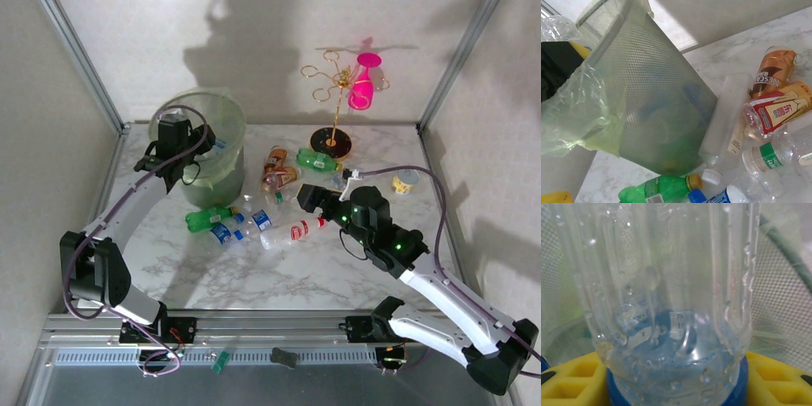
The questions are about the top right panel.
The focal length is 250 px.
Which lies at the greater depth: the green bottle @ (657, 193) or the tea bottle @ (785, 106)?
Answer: the green bottle
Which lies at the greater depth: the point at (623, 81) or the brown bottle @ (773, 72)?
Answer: the brown bottle @ (773, 72)
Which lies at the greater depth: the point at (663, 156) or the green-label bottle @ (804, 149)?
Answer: the point at (663, 156)
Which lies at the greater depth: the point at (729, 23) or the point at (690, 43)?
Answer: the point at (690, 43)
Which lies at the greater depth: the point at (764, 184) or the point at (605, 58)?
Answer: the point at (764, 184)
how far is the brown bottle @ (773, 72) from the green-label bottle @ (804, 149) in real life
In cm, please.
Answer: about 14.8 centimetres
